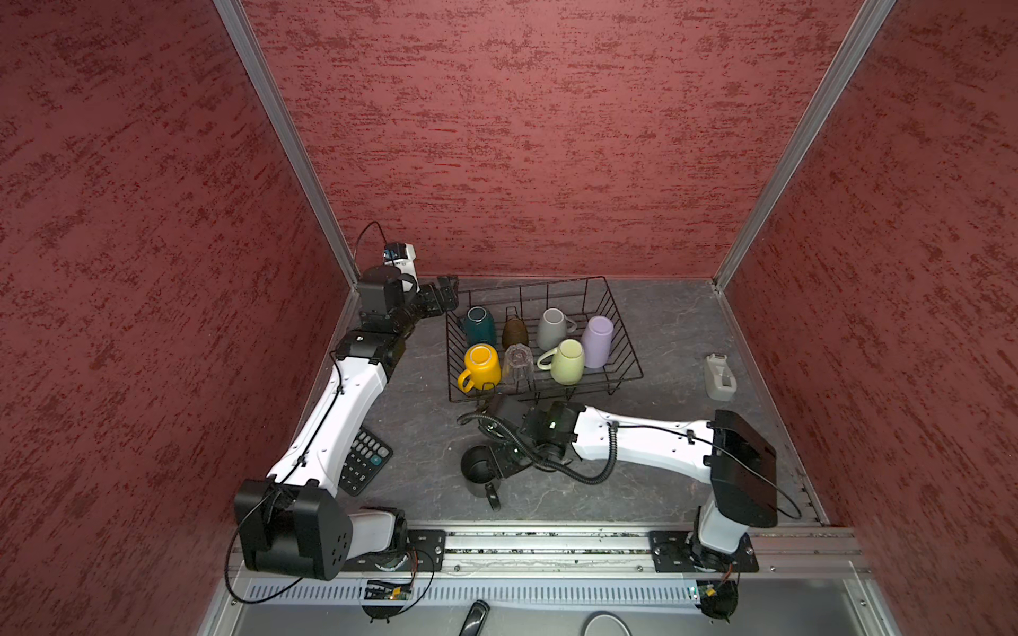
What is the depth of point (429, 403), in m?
0.962
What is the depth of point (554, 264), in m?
1.241
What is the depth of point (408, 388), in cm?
98.8
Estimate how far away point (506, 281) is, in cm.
124.4
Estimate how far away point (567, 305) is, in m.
1.173
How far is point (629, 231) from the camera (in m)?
1.128
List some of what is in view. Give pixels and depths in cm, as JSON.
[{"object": "teal green cup", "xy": [479, 325], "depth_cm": 95.1}]
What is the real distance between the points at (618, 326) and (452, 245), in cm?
54.8
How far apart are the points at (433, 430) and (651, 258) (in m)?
0.821
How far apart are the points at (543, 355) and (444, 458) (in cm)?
33.0
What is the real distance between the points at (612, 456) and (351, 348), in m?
0.387
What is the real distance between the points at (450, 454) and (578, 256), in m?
0.690
